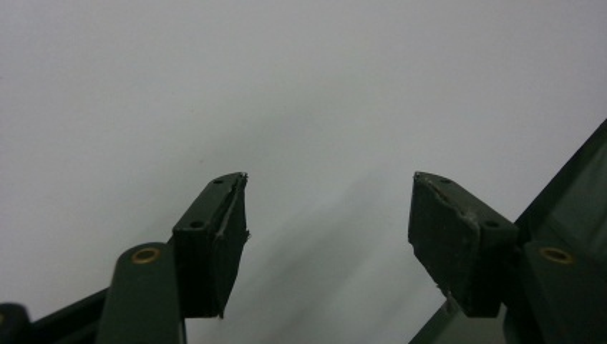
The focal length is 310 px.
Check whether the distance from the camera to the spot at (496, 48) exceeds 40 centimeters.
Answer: nope
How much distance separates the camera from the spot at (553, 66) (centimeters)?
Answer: 24.7 centimeters
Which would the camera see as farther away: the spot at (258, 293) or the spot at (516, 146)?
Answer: the spot at (516, 146)
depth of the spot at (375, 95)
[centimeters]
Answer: 20.5 centimeters
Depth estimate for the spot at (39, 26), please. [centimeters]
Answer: 17.8 centimeters
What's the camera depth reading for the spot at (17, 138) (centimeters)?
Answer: 16.3 centimeters
